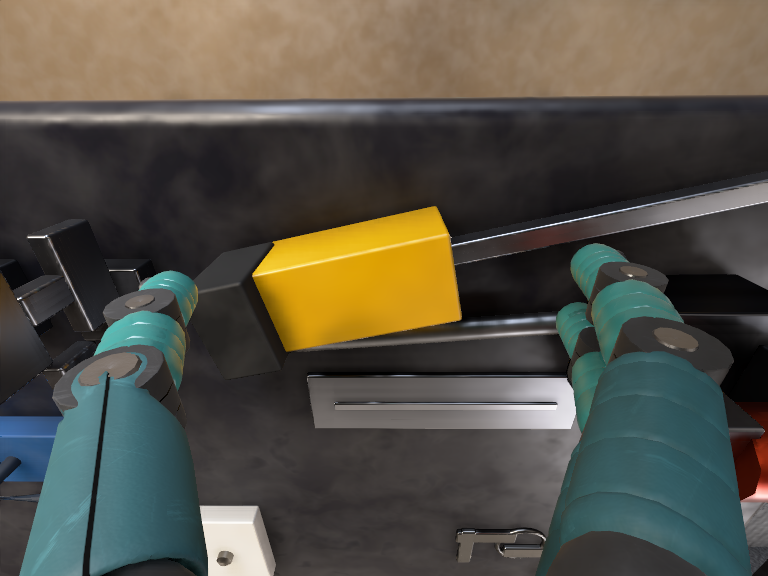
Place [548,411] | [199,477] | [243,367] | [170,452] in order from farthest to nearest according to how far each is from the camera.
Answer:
[199,477] → [548,411] → [243,367] → [170,452]

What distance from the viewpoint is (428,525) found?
0.380 meters

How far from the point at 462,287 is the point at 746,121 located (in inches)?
6.99

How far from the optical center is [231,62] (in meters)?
0.859

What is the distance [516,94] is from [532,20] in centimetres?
15.0

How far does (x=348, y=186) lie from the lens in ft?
0.691

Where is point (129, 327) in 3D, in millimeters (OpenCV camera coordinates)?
(-66, 10, 91)

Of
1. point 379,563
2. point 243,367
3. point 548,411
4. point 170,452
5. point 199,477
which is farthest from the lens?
point 379,563

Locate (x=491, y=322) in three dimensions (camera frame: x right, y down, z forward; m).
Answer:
(0.073, 0.023, 0.240)

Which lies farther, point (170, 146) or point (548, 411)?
point (548, 411)

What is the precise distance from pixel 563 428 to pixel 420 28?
0.899m

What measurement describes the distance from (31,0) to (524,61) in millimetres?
1153

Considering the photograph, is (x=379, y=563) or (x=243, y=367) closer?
(x=243, y=367)

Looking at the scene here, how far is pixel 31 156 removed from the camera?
0.204 meters

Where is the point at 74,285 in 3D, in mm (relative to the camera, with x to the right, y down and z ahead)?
(-170, -1, 193)

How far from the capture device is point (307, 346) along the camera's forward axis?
0.202 m

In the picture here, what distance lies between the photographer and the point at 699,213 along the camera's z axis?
0.637 ft

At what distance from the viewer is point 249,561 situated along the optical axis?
0.384 m

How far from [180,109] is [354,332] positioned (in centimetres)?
15.7

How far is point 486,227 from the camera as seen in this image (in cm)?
22.2

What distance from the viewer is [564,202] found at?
0.702 ft

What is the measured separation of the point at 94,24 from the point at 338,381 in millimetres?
1093
